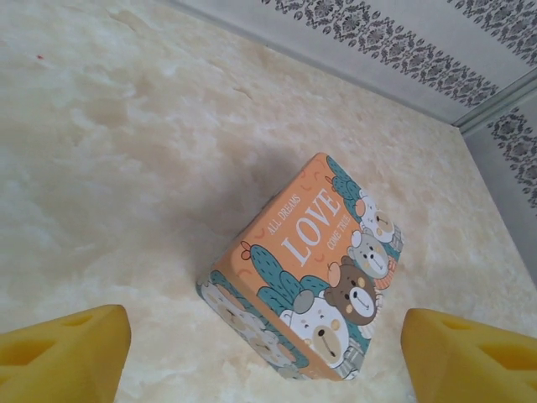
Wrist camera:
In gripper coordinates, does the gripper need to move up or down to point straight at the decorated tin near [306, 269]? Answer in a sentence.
For pointing at the decorated tin near [306, 269], the required vertical shift in the end effector's frame is down.
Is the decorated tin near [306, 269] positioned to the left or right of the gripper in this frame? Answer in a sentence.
The side of the gripper that the decorated tin near [306, 269] is on is the right.
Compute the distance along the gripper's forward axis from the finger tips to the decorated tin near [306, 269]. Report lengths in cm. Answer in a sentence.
Ignoring sideways offset, the decorated tin near [306, 269] is ahead of the fingertips along the gripper's pointing direction by 14.0 centimetres.
